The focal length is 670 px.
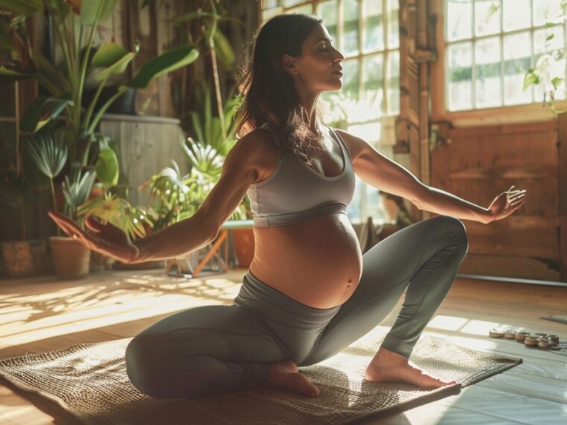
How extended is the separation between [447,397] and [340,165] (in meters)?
0.70

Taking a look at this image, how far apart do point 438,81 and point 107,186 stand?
8.28ft

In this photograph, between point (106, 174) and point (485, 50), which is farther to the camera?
point (106, 174)

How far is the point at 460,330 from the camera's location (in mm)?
2744

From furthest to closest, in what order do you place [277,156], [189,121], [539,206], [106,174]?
[189,121]
[106,174]
[539,206]
[277,156]

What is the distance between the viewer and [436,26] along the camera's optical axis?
14.7ft

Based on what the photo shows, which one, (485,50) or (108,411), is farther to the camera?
(485,50)

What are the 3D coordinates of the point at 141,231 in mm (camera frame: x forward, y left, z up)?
(4934, 1030, -137)

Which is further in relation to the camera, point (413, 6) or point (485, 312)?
point (413, 6)

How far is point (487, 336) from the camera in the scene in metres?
2.61

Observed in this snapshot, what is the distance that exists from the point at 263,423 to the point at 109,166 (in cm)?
379

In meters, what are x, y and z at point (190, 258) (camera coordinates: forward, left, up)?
(4.70, 0.64, -0.32)

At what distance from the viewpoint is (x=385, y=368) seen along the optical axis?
190cm

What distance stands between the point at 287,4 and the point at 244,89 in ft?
13.2

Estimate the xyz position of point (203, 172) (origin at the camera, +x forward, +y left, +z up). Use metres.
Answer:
(5.14, 0.61, 0.30)

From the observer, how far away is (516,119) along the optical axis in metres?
4.11

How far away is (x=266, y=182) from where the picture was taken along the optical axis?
170 centimetres

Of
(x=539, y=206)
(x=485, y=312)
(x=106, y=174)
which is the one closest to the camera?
(x=485, y=312)

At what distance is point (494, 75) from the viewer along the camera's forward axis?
4.22m

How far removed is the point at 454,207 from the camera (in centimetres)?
202

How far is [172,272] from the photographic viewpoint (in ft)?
16.1

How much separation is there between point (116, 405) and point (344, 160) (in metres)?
0.89

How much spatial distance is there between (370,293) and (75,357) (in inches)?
43.8
